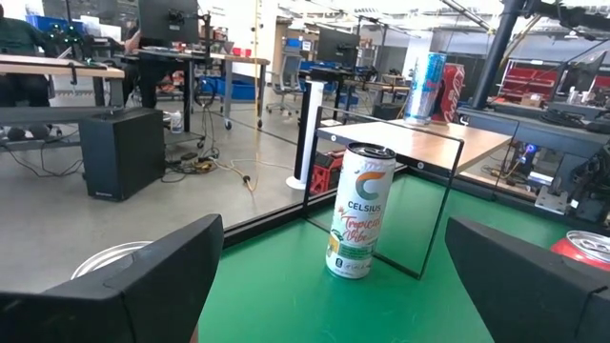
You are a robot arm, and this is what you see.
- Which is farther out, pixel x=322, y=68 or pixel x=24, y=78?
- pixel x=322, y=68
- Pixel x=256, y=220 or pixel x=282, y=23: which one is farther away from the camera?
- pixel x=282, y=23
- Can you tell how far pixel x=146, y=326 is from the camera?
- 6.4 centimeters
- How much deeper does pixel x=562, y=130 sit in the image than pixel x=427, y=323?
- 28.1 centimeters
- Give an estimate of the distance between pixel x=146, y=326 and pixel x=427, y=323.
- 32.3 centimeters
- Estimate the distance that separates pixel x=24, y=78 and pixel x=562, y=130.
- 287.2 centimeters
